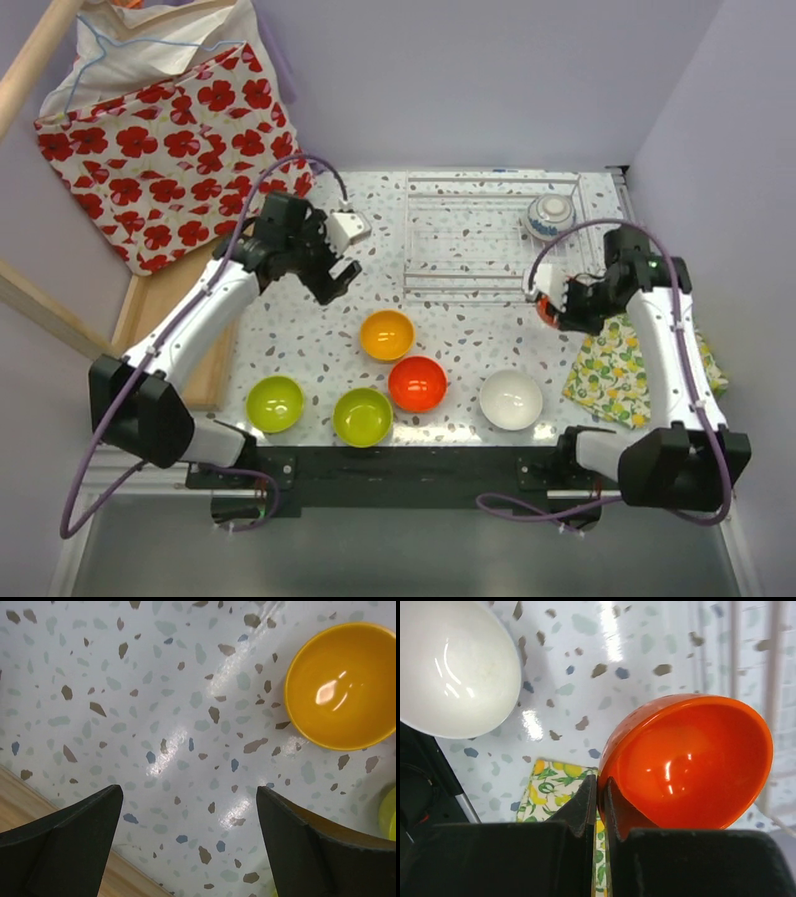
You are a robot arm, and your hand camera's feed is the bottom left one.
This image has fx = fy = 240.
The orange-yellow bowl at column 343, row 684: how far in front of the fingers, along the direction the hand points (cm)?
Approximately 13.5 cm.

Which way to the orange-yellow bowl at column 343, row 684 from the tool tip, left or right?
Right, judging by the image.

